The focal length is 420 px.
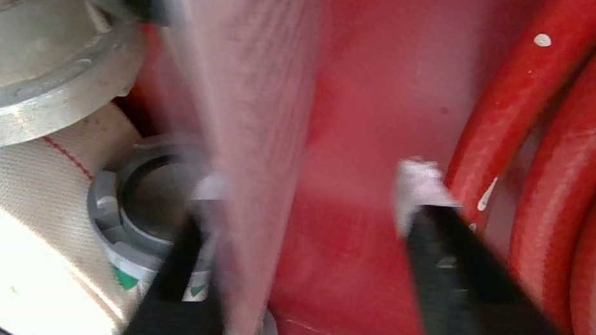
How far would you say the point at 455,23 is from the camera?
0.18 m

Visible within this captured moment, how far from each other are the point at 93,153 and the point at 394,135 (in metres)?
0.18

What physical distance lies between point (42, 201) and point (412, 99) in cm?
20.3

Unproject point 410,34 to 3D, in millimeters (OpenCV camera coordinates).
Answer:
(49, -58, 187)

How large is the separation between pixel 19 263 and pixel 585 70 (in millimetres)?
304

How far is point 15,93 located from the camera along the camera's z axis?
0.504ft

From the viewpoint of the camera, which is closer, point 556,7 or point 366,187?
point 556,7

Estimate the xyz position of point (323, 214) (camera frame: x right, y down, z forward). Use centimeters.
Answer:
(1.9, 3.5, 30.5)

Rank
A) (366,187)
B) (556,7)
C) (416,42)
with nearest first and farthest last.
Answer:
(556,7)
(416,42)
(366,187)

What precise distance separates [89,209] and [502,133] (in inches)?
8.05

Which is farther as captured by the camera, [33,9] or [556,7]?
[33,9]

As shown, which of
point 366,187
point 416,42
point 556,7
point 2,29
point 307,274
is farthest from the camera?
point 307,274

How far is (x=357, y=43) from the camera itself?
201 millimetres

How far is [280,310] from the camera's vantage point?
17.79 inches

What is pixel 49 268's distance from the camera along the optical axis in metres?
0.24

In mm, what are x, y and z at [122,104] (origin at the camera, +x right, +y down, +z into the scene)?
(-124, -45, 298)

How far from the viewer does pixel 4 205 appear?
0.681ft

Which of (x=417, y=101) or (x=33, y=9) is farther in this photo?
(x=417, y=101)

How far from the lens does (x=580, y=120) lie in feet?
0.37

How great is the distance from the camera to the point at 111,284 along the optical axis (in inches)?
10.22

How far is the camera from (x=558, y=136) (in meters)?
0.12

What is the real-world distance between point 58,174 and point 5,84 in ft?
0.30
